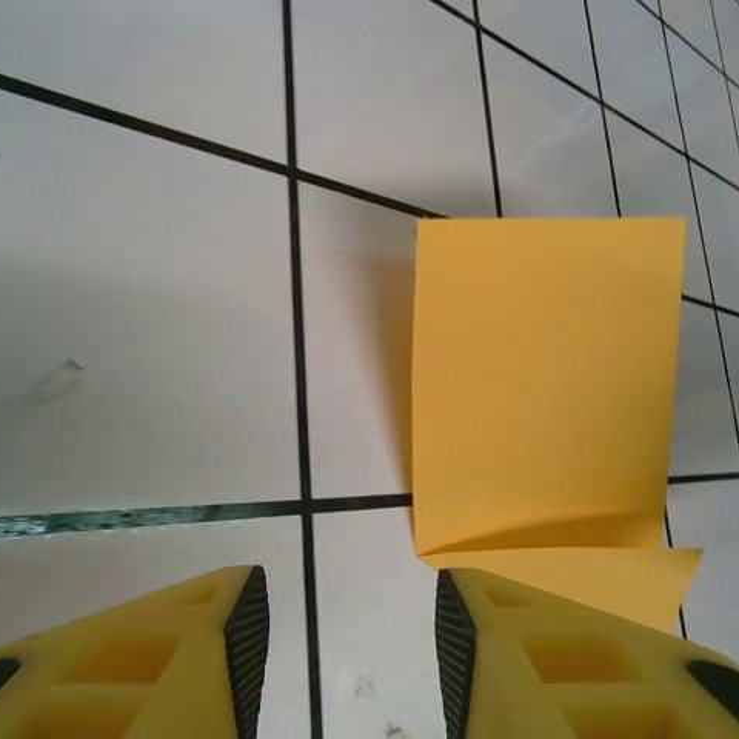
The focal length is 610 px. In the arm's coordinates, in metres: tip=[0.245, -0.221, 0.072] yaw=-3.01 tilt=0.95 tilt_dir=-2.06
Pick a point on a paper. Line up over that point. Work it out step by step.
Paper: at (547, 387)
Where the gripper would land: (179, 575)
Gap right in the image ≈ 0.102 m
Gap up in the image ≈ 0.054 m
Image right, in the arm's axes = (cos(yaw), sin(yaw)) = (cos(-3.01), sin(-3.01)) = (-0.991, -0.131)
Image up, in the arm's axes = (-sin(yaw), cos(yaw)) = (0.131, -0.991)
Move = gap right × image right + gap up × image up = 0.102 × (-0.991, -0.131) + 0.054 × (0.131, -0.991) = (-0.094, -0.067) m
Target = tip + move = (0.245, -0.221) + (-0.094, -0.067) = (0.151, -0.288) m
Distance to move = √((-0.094)² + (-0.067)²) = 0.115 m
Lined up before moving (within 0.02 m)? 0.115 ≥ 0.02, so no
